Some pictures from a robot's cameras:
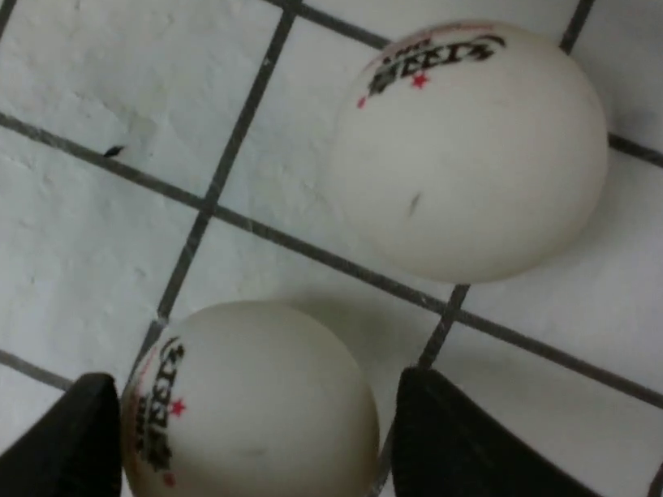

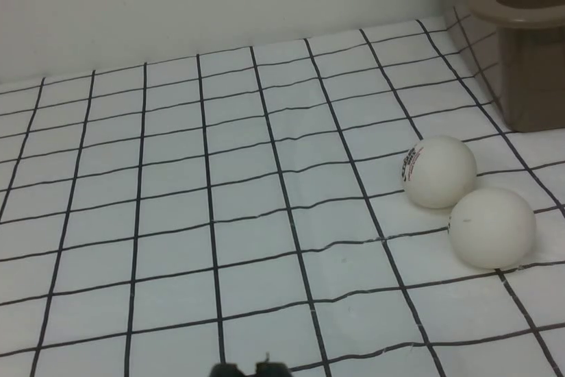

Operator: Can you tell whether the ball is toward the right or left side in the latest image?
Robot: right
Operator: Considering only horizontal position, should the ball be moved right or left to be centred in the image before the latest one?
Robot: left
